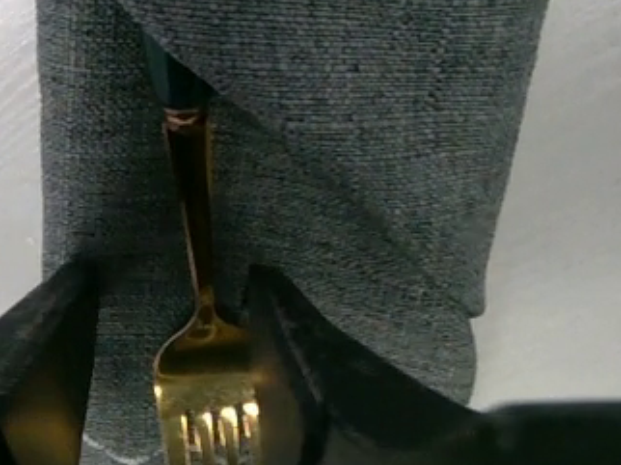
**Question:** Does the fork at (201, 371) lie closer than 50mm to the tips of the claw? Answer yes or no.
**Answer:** yes

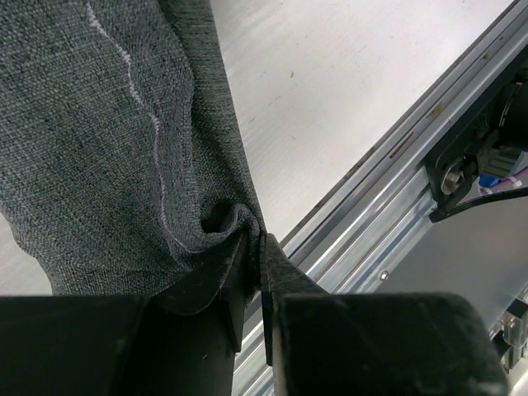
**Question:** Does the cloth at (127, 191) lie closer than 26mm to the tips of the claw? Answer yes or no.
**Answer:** no

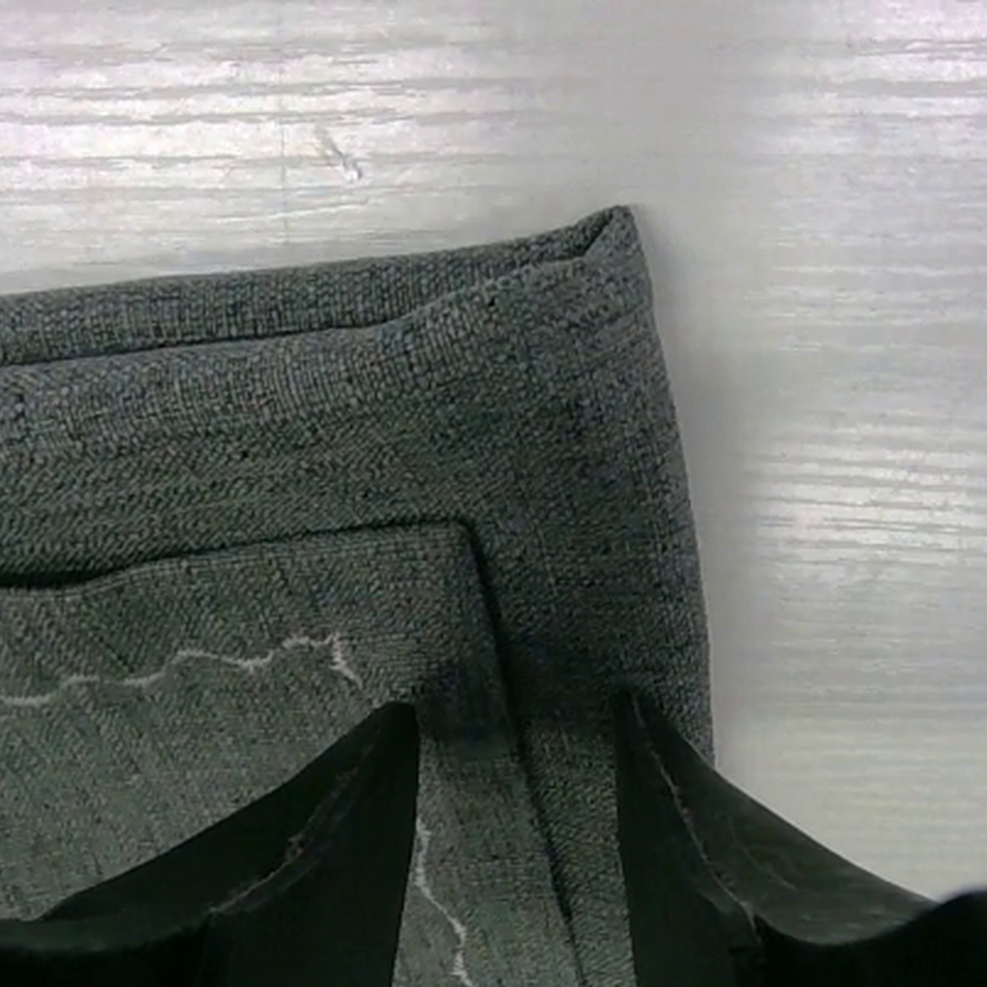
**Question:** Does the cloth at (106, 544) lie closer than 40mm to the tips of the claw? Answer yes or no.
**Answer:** no

